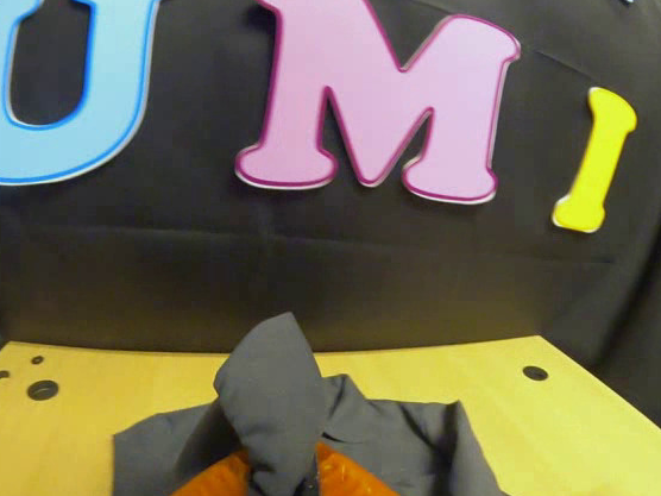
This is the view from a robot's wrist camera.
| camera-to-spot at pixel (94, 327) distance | 50 cm |
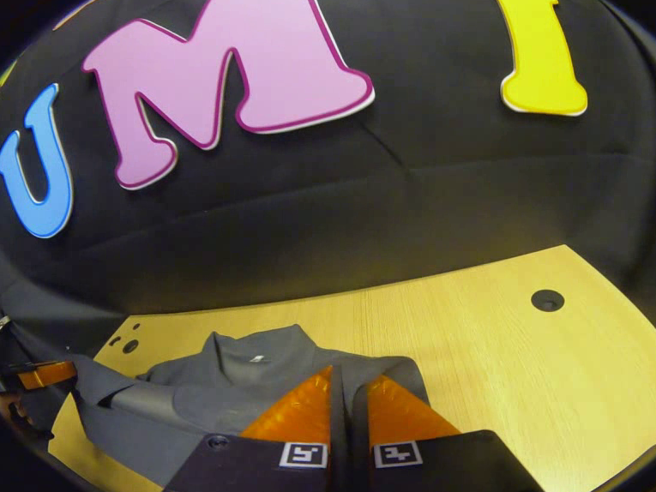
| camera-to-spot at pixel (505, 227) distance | 37 cm |
